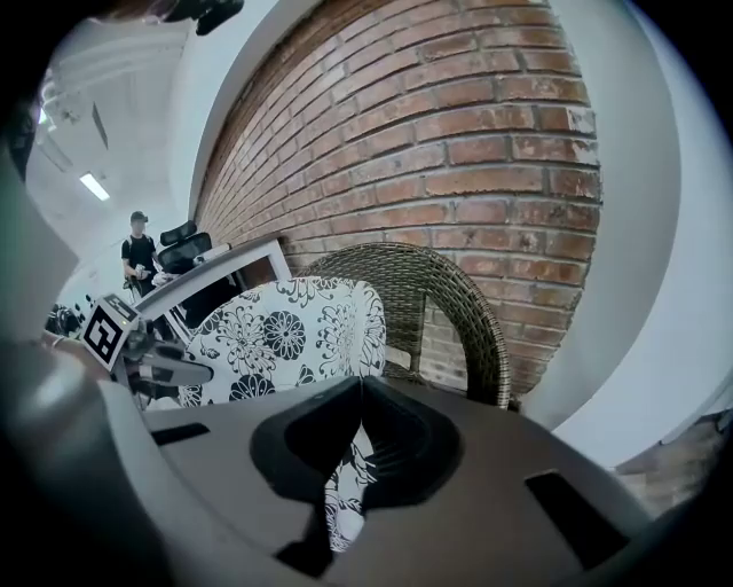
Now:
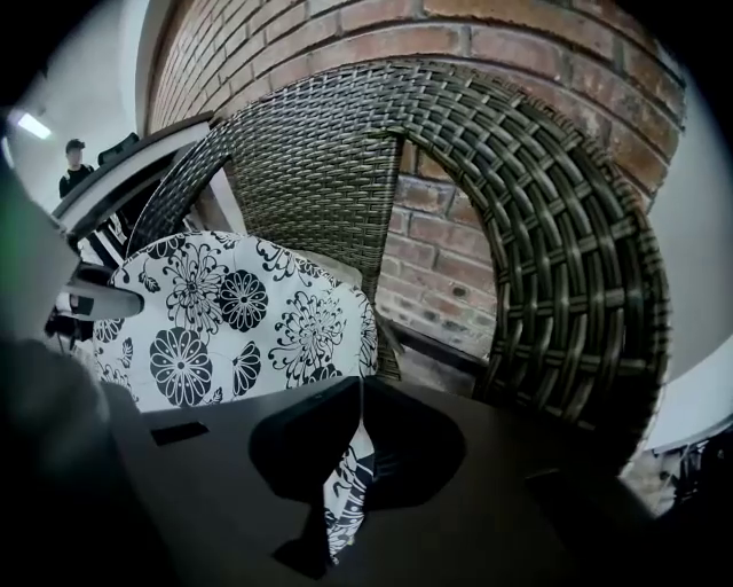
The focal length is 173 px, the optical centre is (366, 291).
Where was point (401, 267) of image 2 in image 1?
[431, 342]
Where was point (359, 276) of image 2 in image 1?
[408, 356]
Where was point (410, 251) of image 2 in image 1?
[436, 332]
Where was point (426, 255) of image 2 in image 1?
[447, 333]
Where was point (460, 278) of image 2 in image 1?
hidden
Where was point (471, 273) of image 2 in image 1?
hidden
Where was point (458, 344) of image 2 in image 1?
hidden
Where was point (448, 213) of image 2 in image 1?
hidden
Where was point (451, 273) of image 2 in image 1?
hidden
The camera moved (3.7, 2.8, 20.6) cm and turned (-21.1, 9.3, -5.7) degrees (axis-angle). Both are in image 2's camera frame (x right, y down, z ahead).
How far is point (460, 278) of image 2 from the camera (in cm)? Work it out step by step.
Same point in image 1: hidden, so can't triangulate
Estimated depth ≈ 31.9 cm
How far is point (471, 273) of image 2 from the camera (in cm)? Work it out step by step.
Same point in image 1: hidden, so can't triangulate
Estimated depth ≈ 29.9 cm
